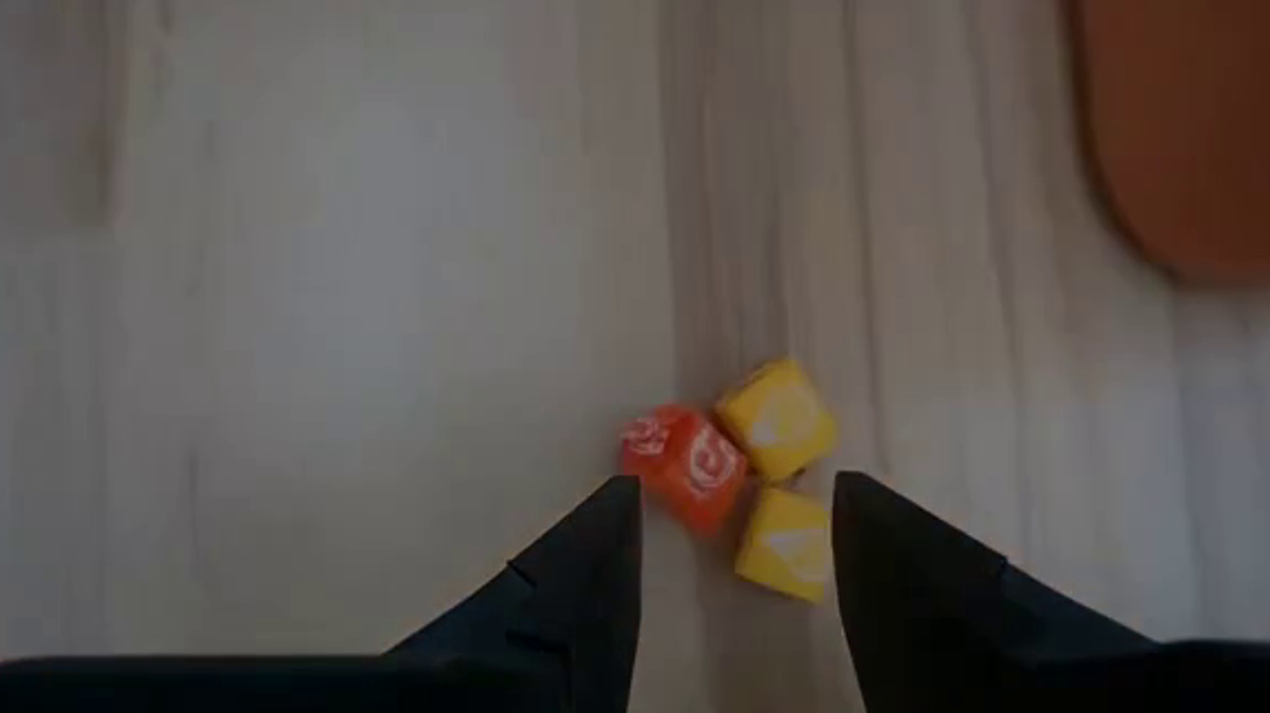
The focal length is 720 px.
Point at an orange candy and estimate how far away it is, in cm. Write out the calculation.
Location: (682, 458)
Edge pixels: (636, 420), (734, 505)
Size in pixels = √((734 - 636)² + (505 - 420)²) = 130 px
Real size ≈ 2.6 cm
Distance from the camera = focal length · real size / size in pixels = 720 · 2.6 / 130 = 14.4 cm
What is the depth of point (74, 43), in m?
0.136
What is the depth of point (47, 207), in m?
0.132
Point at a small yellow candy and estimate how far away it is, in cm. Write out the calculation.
Location: (787, 554)
Edge pixels: (775, 590), (809, 498)
Size in pixels = √((809 - 775)² + (590 - 498)²) = 98 px
Real size ≈ 2.0 cm
Distance from the camera = focal length · real size / size in pixels = 720 · 2.0 / 98 = 14.7 cm
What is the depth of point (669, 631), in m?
0.153
